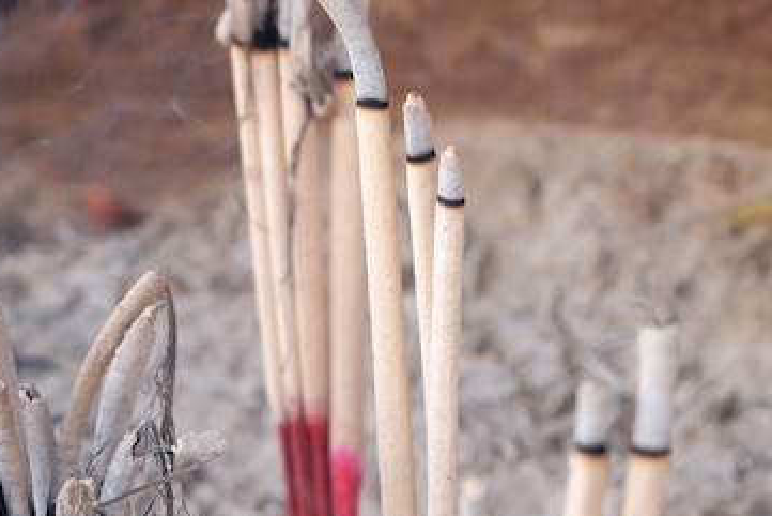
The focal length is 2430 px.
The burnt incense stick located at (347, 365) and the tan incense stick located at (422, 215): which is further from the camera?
The burnt incense stick
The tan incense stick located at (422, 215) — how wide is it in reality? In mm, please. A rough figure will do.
Approximately 4 millimeters
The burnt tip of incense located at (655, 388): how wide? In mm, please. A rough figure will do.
Approximately 4 millimeters
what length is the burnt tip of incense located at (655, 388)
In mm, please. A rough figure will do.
Approximately 16 millimeters
